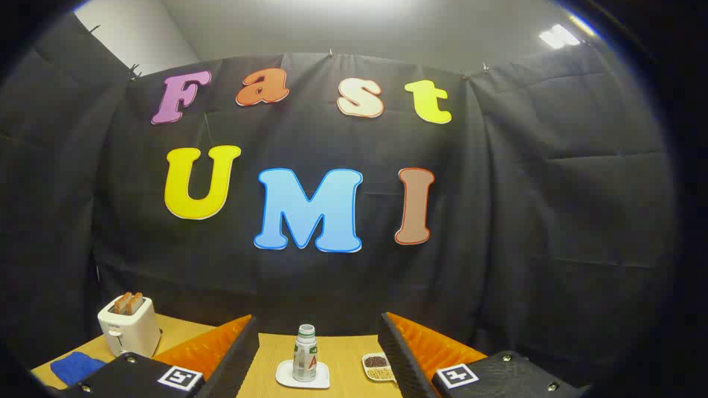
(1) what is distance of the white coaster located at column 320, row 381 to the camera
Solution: ~44.0 centimeters
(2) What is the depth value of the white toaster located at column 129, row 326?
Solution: ~30.0 centimeters
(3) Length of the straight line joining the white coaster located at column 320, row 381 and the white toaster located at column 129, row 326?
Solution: ~51.1 centimeters
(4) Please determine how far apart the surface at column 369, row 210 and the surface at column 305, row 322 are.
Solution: ~49.8 centimeters
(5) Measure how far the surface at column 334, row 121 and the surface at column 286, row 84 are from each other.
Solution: ~26.4 centimeters
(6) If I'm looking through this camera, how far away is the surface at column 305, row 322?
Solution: ~72.4 centimeters
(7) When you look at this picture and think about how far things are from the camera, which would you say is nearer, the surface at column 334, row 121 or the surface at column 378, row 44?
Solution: the surface at column 334, row 121
